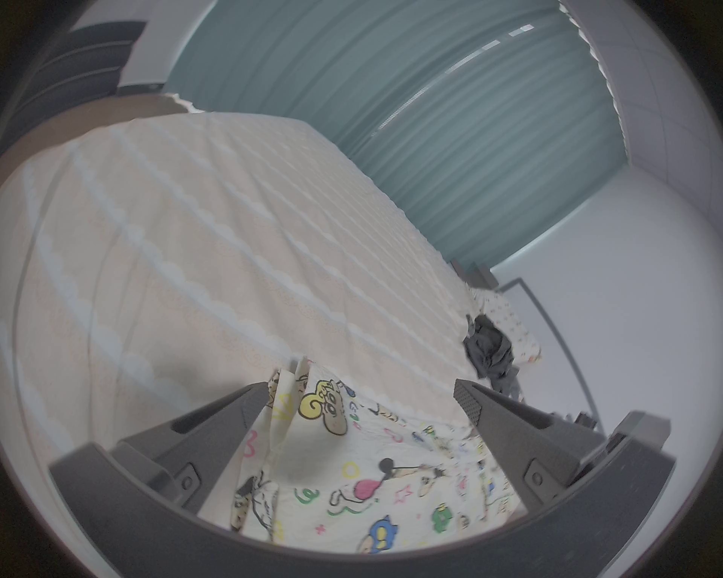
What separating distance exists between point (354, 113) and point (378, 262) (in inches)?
46.47

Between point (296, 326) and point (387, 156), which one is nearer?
point (296, 326)

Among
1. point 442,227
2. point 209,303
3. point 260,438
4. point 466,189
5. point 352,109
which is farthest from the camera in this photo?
point 442,227

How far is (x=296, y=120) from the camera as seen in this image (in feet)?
2.469

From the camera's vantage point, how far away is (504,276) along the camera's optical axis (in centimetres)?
160.8

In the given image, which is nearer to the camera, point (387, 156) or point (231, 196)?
point (231, 196)

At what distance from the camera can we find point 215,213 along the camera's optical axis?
0.188 metres

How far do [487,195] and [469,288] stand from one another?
0.769 meters

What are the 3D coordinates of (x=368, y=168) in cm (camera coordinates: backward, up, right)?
(-122.2, 84.1, 5.5)

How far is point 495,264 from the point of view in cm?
176.0

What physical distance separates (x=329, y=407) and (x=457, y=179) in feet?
5.255

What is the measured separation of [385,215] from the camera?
2.524ft

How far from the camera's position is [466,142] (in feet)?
3.397

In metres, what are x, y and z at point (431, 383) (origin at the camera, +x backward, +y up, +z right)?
(-0.321, -0.171, 0.129)

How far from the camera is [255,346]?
15.3 cm

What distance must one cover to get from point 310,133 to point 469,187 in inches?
46.36

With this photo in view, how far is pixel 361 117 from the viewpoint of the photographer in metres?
0.992

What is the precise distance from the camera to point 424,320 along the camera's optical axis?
45.3 cm

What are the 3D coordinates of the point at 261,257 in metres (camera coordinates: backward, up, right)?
(-0.209, 0.037, -0.113)

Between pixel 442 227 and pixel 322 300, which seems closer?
pixel 322 300

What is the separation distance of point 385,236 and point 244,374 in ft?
1.783

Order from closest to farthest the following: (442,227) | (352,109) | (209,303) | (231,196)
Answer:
(209,303), (231,196), (352,109), (442,227)

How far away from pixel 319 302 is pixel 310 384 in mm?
123
